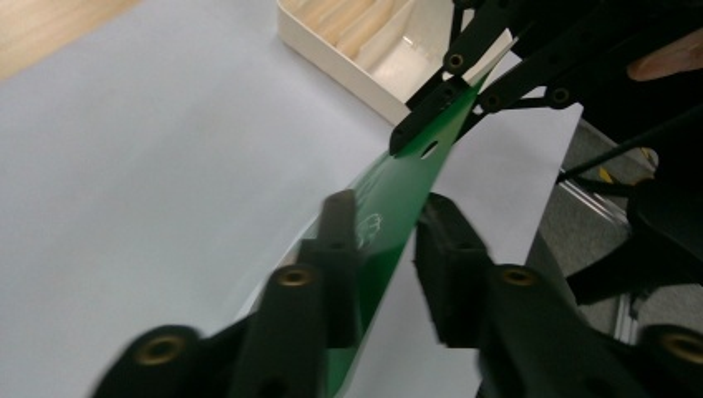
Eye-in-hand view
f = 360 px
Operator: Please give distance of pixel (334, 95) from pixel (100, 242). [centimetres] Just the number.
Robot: 26.1
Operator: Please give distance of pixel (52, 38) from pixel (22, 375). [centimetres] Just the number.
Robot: 28.7
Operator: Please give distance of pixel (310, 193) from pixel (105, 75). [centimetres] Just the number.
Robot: 21.8
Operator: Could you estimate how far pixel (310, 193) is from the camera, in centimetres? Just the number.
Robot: 35.0
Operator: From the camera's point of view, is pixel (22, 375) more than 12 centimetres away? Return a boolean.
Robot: true
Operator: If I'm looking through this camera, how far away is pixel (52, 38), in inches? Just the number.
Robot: 13.0
